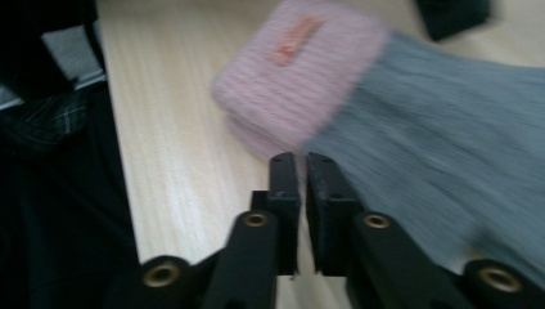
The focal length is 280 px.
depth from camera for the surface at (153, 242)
About 0.131 meters from the camera.

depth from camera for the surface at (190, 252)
About 0.127 meters from the camera.

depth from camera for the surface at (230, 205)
About 0.134 meters from the camera.

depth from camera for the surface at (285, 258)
About 0.072 meters from the camera.

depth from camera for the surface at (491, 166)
About 0.096 meters from the camera.

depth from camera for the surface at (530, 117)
About 0.103 meters from the camera.

